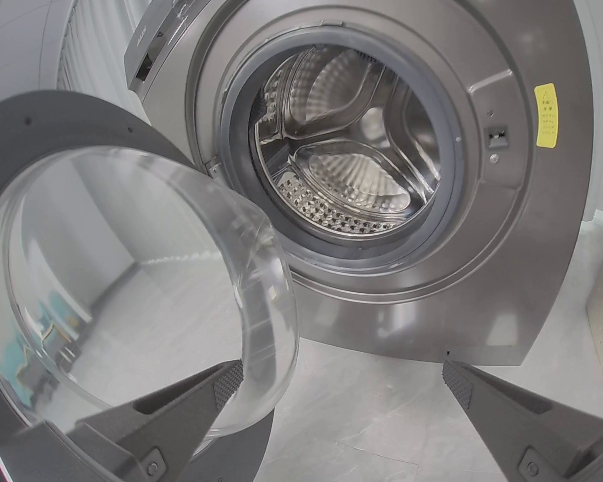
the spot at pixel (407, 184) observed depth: 48.3 cm
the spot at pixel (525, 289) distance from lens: 18.6 cm
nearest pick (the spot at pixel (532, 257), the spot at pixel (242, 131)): the spot at pixel (532, 257)
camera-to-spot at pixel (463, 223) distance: 19.7 cm
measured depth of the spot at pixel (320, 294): 41.0 cm
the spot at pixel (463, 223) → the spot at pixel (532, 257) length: 9.9 cm
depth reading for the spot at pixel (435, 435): 26.7 cm
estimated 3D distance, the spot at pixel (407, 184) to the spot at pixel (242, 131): 39.0 cm
